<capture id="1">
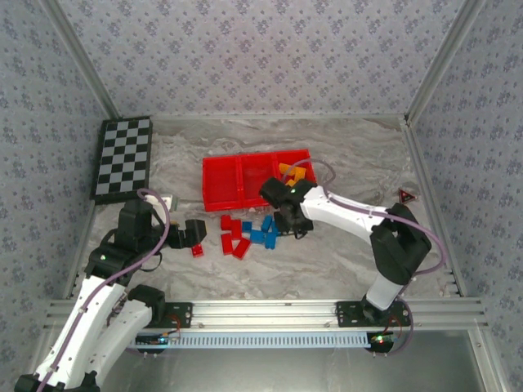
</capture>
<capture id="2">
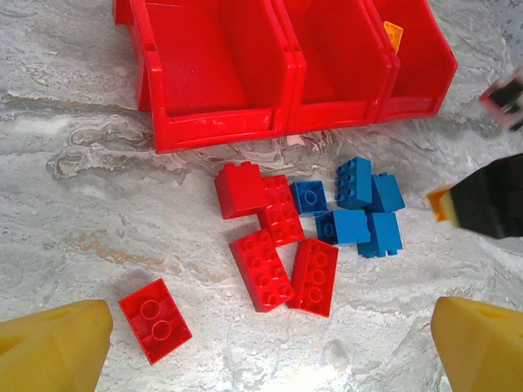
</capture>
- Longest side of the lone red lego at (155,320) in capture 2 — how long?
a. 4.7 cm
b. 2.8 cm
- a. 4.7 cm
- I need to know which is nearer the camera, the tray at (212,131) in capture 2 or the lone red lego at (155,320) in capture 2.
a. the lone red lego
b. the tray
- a. the lone red lego
